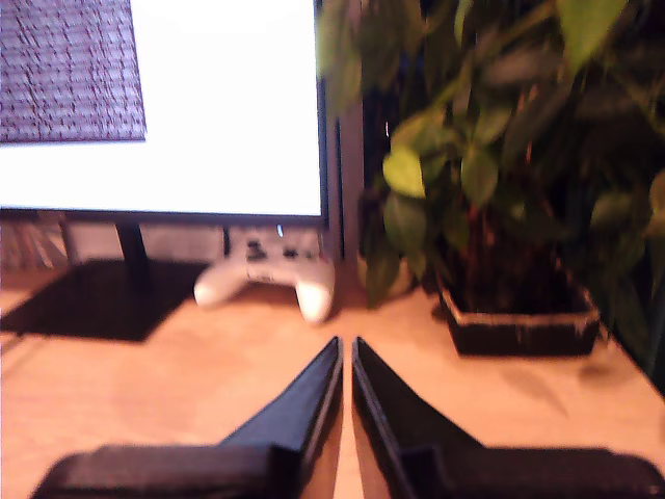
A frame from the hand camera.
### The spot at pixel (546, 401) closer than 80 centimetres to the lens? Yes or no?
yes

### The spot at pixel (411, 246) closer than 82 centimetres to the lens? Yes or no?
yes

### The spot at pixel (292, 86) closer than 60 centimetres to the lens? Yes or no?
yes

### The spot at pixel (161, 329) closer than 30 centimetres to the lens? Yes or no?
no

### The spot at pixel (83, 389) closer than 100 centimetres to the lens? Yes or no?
yes

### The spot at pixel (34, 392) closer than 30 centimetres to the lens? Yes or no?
no

